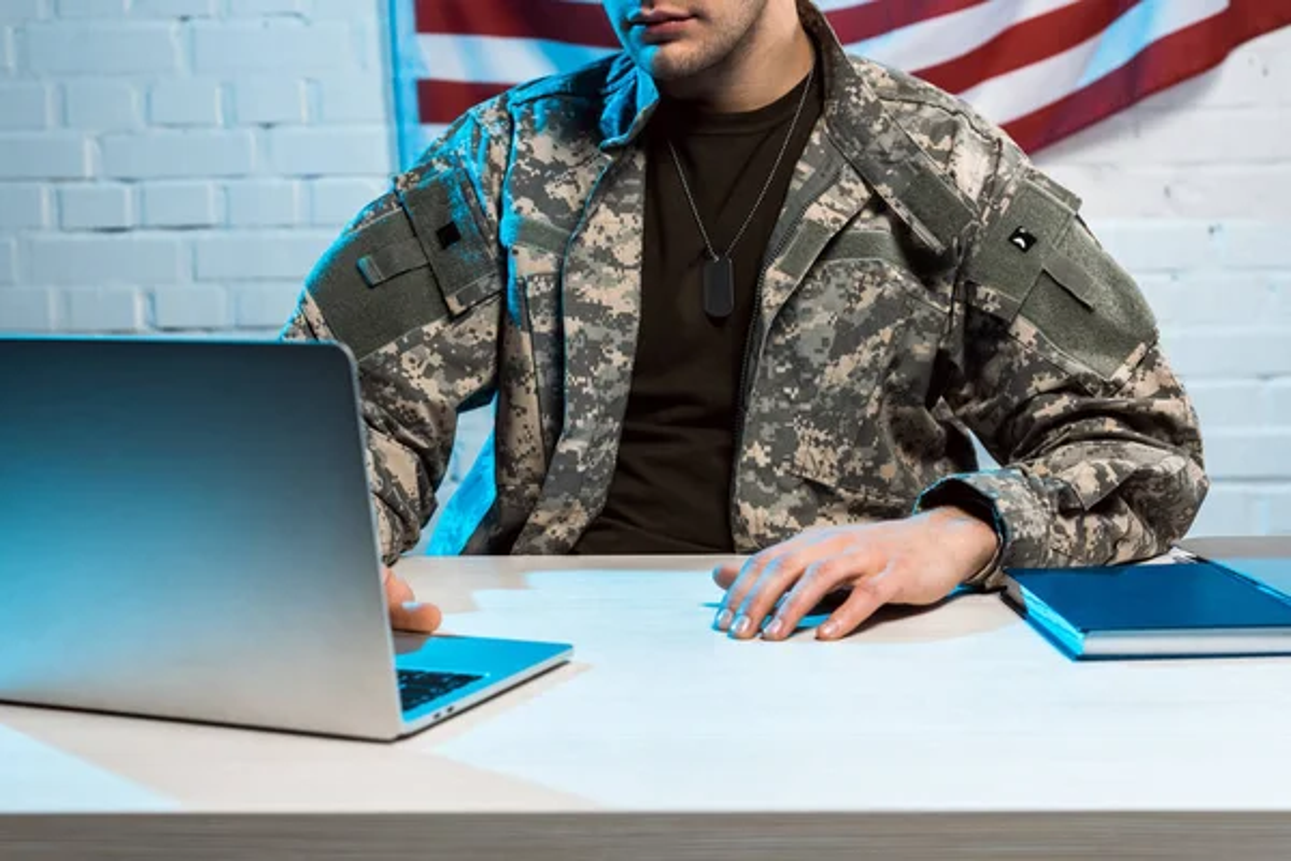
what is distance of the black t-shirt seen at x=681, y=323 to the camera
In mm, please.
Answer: 2291
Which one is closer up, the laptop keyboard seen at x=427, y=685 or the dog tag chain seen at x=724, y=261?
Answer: laptop keyboard
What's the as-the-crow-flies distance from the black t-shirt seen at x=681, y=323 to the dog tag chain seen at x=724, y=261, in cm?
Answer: 7.5
